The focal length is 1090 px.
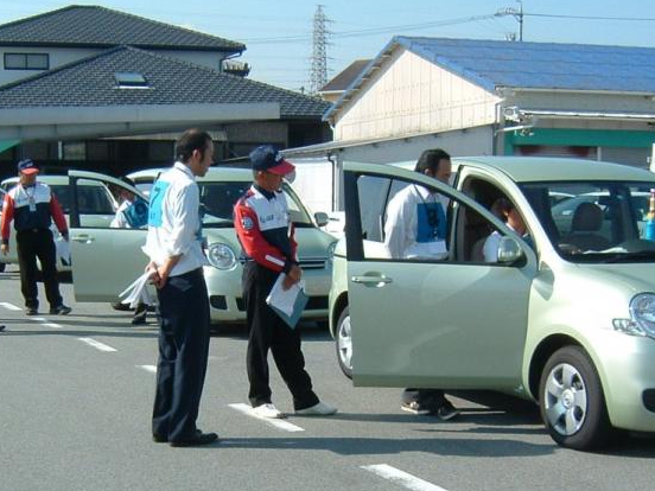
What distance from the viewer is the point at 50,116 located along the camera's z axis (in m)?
32.8

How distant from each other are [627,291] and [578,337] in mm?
392

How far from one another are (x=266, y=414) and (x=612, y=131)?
20.2 meters

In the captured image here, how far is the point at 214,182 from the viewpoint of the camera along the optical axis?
41.4 feet

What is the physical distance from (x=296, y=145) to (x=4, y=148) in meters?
11.4

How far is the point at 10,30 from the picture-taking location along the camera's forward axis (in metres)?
44.4

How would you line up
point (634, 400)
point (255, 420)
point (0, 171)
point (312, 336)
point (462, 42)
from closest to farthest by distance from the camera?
point (634, 400), point (255, 420), point (312, 336), point (462, 42), point (0, 171)

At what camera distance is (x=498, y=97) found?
25.8m

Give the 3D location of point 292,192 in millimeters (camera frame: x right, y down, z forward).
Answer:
(-408, -615, 12690)

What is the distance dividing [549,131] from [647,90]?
3.33m

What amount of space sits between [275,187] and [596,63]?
24.0 m

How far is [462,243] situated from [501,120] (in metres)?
18.2

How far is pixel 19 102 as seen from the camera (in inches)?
1361

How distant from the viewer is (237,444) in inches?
269

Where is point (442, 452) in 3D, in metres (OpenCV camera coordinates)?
(0.69, 1.24, 6.59)

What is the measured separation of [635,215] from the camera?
7.47 meters

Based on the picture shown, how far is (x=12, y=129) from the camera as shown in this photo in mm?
32641

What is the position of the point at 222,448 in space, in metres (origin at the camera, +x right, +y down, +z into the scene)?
(-0.64, 1.25, 6.72)

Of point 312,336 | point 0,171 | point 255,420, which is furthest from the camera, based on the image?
point 0,171

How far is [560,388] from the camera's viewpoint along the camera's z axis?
660cm

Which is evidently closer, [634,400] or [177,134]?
[634,400]
